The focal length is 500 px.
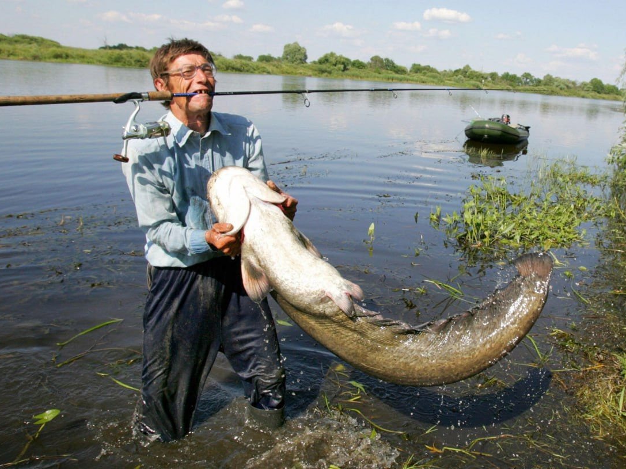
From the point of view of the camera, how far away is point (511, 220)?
8244 mm

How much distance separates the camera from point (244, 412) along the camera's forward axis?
3.94 meters

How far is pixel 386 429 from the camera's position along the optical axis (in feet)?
12.5

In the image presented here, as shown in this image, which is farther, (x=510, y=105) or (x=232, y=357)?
(x=510, y=105)

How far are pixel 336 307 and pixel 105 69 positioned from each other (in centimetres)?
4831

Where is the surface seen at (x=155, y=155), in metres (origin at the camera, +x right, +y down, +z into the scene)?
(-0.89, -0.45, 2.80)

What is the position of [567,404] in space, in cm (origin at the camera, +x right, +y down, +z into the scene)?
(206, 138, 404)

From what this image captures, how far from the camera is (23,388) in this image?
4.11 meters

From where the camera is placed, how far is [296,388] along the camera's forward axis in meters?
4.30

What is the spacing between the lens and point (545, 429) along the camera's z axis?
3.77 m

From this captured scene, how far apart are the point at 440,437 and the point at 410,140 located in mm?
17440

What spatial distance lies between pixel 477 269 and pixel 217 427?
4.49 m

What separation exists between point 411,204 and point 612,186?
6827 millimetres

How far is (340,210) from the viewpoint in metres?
9.47

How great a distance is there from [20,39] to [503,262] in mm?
82867

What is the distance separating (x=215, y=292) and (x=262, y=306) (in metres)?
0.34

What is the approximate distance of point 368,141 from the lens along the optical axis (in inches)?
720

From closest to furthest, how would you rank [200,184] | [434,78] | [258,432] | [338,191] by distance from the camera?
1. [200,184]
2. [258,432]
3. [338,191]
4. [434,78]

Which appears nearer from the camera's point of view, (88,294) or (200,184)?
(200,184)

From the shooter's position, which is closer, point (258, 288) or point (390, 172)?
point (258, 288)

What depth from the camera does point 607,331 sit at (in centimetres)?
518

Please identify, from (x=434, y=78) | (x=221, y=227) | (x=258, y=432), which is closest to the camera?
(x=221, y=227)

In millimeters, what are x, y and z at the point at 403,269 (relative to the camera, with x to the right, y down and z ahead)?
(1247, 474, 6826)
